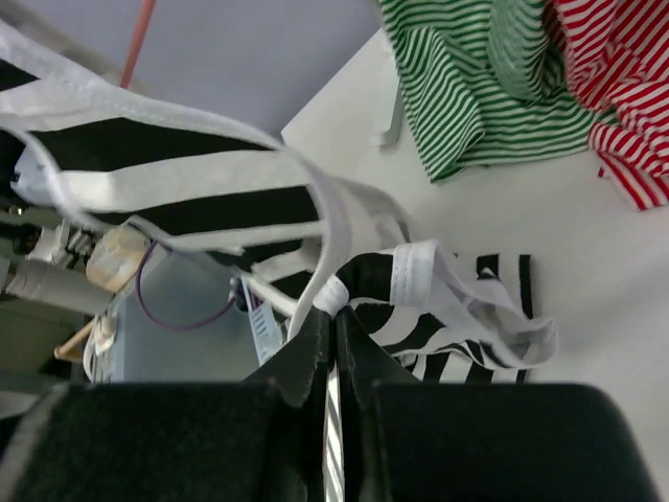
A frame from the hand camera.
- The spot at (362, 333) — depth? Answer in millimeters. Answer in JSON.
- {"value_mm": 108}
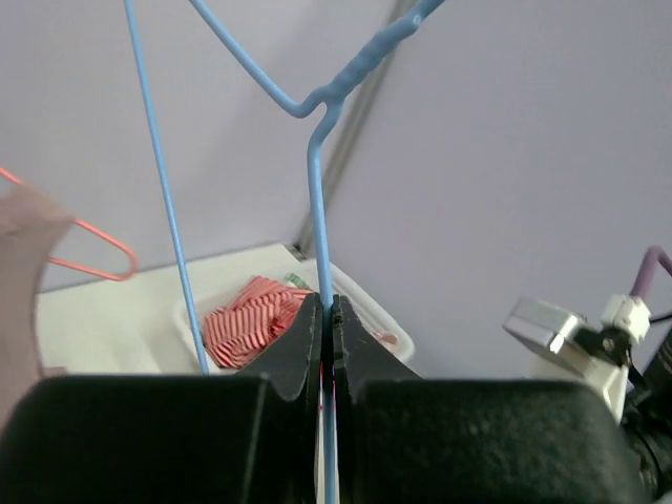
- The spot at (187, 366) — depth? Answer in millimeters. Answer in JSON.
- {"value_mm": 645}
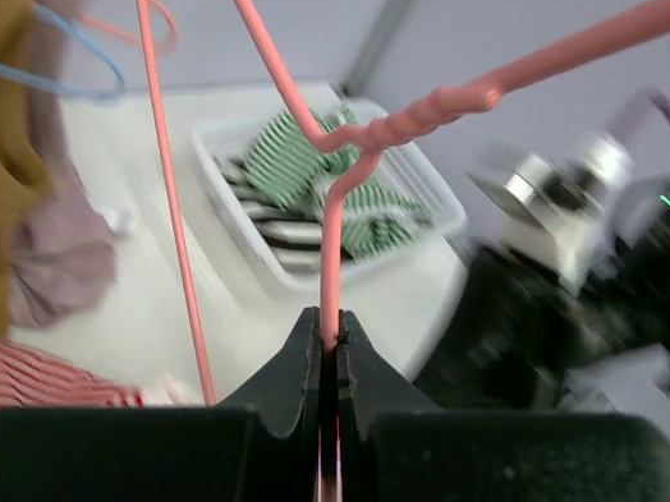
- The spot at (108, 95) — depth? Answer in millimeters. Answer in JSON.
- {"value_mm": 734}
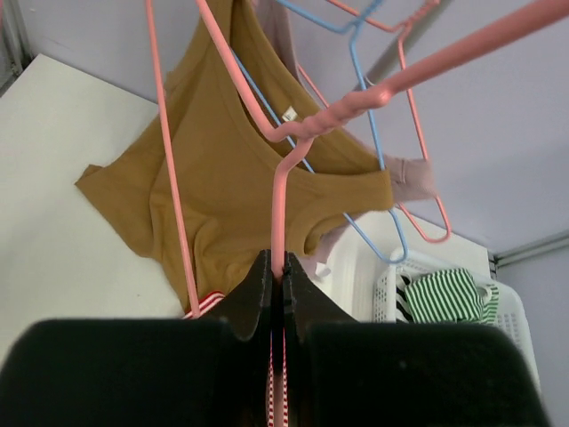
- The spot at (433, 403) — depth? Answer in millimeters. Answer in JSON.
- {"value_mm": 30}
